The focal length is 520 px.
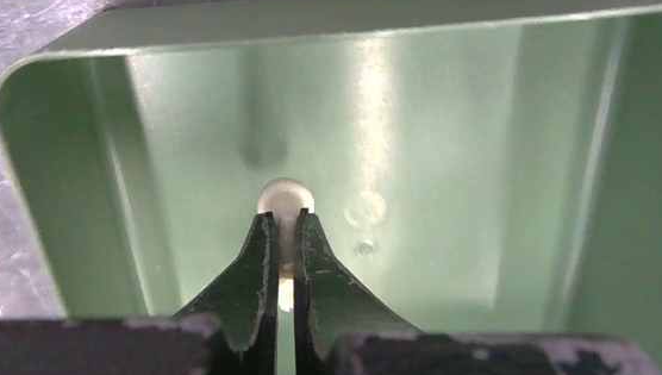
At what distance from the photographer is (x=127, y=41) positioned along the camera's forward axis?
0.339 ft

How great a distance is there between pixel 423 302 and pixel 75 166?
147 mm

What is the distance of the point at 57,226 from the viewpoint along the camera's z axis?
0.125 m

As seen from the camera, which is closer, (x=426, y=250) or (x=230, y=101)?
(x=230, y=101)

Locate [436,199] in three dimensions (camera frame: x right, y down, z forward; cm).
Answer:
(3.9, 0.4, 19.8)

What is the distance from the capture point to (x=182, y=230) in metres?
0.188

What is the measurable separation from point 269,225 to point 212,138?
5.6cm

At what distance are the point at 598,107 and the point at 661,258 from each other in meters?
0.055

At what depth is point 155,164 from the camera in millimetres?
174

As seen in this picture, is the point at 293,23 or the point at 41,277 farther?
the point at 41,277

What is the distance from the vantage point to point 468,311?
0.746ft

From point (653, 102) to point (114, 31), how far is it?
0.163 meters

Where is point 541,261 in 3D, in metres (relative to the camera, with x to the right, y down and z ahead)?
(0.086, 0.030, 0.220)

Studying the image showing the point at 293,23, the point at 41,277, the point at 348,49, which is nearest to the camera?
the point at 293,23

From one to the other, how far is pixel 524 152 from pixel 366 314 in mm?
135

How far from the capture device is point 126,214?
0.585ft

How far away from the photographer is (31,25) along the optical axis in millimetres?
147

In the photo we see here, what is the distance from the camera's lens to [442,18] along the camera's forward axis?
0.365ft

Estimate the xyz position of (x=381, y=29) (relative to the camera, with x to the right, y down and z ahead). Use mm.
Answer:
(10, -32, 104)

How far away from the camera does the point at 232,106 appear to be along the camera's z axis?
16.8cm

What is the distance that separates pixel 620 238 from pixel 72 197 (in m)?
0.186

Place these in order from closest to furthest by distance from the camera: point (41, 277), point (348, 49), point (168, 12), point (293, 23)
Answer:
1. point (293, 23)
2. point (168, 12)
3. point (348, 49)
4. point (41, 277)

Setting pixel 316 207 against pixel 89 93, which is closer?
pixel 89 93
